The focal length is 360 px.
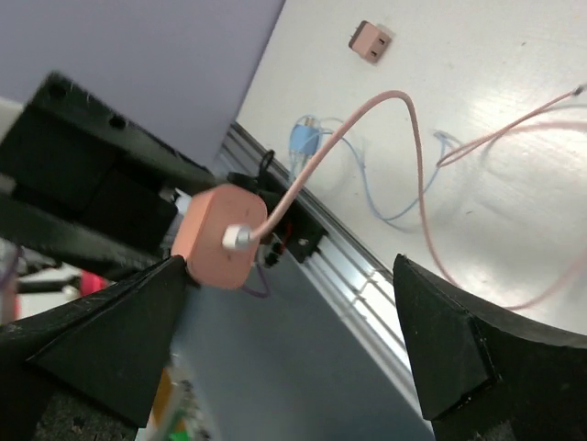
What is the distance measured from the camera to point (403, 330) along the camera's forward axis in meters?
0.133

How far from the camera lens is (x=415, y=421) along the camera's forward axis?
0.400 m

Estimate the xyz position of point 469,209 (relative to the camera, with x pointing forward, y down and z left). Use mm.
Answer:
(387, -9, -182)

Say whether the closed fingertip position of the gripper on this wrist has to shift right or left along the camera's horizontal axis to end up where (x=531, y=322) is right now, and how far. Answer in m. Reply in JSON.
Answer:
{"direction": "right", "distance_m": 0.057}

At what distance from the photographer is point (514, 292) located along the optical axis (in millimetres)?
344

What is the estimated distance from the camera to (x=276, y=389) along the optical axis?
584 millimetres

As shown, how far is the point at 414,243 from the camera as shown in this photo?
0.432 m

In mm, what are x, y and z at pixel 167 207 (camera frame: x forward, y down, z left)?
(234, -7, 87)

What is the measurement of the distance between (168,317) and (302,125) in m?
0.487

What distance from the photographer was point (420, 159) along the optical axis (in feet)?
1.429

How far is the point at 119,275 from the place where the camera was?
193 mm

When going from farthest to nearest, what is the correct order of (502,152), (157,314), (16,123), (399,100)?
(399,100) → (502,152) → (16,123) → (157,314)

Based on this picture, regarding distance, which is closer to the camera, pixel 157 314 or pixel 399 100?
pixel 157 314

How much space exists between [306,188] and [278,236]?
9.4 cm

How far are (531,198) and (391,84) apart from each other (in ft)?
0.788

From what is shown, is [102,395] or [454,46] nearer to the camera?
[102,395]

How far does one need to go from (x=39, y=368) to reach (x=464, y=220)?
1.295 ft

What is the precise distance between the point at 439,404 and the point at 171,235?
19.8 cm

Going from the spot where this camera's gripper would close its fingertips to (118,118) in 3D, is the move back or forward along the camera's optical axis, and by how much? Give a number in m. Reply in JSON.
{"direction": "forward", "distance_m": 0.046}

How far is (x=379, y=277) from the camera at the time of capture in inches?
18.22

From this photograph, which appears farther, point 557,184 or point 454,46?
point 454,46

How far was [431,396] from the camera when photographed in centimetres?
10.4

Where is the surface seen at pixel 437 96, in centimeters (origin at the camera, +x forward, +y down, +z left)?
(43.3, -14.7, -16.4)

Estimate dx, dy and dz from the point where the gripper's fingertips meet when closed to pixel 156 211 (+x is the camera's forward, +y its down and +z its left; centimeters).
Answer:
(8.1, -2.3, 8.7)

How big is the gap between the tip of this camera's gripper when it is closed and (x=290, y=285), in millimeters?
451

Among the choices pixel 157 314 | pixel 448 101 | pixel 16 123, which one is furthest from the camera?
pixel 448 101

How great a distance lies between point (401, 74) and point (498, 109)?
5.80 inches
